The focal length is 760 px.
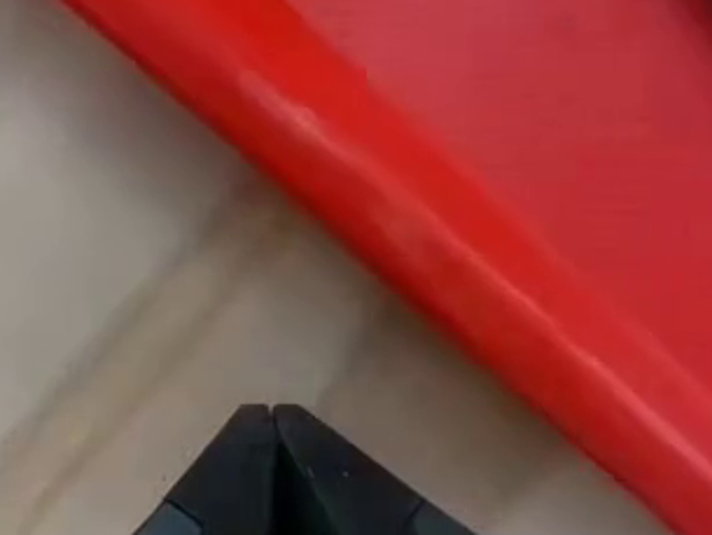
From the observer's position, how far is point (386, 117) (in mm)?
111

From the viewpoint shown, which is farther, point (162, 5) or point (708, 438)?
point (708, 438)

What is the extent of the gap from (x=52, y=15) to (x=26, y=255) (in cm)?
3.3

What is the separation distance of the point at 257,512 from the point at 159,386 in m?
0.041

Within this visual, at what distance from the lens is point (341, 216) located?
0.104 m

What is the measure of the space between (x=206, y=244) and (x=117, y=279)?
13 mm

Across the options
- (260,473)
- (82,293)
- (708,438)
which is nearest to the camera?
(260,473)

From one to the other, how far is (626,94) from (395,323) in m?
0.048

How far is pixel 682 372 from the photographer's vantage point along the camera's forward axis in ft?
0.420

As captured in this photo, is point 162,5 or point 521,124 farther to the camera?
point 521,124

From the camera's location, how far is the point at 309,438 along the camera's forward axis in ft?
0.299

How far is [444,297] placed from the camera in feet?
0.354

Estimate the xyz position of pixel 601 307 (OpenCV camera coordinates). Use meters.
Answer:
(0.036, 0.006, 0.123)

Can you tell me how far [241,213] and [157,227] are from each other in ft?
0.040

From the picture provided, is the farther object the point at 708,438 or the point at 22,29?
the point at 708,438

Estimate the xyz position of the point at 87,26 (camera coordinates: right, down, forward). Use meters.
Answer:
(-0.036, -0.033, 0.099)

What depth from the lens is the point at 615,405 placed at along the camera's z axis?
0.115 m

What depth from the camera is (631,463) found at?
118 mm

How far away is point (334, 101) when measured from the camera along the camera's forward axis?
105 millimetres

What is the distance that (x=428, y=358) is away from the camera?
0.117m

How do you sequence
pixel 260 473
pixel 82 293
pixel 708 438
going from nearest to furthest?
pixel 260 473
pixel 82 293
pixel 708 438

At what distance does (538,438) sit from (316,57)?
0.221 ft

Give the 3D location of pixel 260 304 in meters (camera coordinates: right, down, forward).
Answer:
(-0.014, 0.005, 0.109)
